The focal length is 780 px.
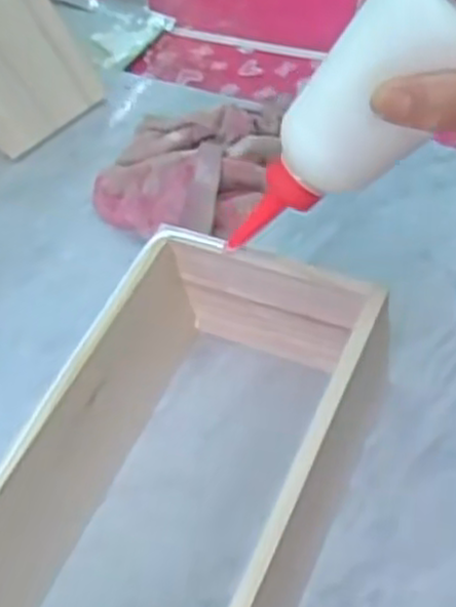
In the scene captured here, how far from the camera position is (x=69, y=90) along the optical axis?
60.0 centimetres

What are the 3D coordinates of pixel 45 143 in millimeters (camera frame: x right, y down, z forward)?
(-133, -120, 589)

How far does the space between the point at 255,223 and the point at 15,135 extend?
0.27 m

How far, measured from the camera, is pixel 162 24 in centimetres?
68.5

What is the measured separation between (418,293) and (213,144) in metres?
0.18

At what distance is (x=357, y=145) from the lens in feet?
1.09

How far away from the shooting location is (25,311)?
0.51m

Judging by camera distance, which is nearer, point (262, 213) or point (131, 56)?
point (262, 213)

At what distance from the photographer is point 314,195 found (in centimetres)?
36.2

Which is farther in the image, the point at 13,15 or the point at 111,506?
the point at 13,15

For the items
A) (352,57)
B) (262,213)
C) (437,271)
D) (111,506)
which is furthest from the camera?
(437,271)

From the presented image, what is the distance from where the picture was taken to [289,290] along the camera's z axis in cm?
39.5

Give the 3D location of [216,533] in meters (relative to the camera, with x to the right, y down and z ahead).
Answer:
(-0.004, 0.114, 0.401)

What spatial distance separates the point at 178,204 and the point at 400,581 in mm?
262

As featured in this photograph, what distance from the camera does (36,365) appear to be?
48.4 centimetres

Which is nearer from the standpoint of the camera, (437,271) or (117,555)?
(117,555)

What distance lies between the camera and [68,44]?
59.8cm

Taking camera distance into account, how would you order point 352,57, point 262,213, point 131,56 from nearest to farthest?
point 352,57
point 262,213
point 131,56

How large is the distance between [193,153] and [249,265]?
167mm

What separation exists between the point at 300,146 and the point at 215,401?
0.542 ft

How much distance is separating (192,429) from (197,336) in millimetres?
60

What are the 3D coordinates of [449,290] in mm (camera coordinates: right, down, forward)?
(135, -8, 462)

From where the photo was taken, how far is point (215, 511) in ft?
1.34
